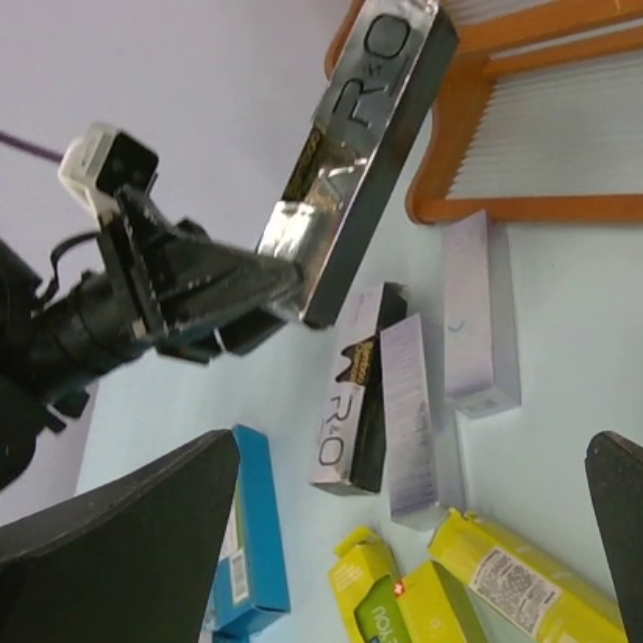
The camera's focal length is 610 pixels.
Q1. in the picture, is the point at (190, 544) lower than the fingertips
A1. Yes.

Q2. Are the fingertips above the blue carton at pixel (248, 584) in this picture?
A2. Yes.

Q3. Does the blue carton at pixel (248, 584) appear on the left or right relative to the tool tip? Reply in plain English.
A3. Confirmed: left.

